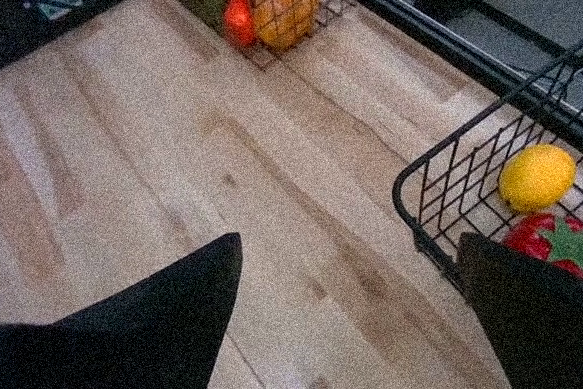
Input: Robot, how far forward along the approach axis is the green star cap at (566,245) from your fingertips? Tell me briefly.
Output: 11.5 cm or so.
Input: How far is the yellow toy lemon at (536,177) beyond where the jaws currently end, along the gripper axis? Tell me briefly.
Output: About 17.3 cm, forward only.
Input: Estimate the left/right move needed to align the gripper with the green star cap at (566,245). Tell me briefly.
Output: Should be 15.4 cm to the right.
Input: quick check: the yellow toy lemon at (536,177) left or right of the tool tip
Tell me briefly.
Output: Right, as far as I can tell.
